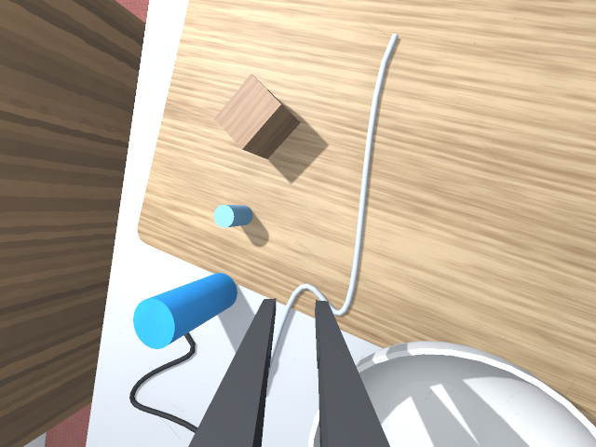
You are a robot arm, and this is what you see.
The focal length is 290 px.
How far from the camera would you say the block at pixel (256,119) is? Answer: 19.2 centimeters
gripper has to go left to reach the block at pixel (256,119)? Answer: yes
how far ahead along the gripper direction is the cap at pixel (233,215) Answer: 9.1 centimeters
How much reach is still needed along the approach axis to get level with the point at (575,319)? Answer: 3.4 centimeters
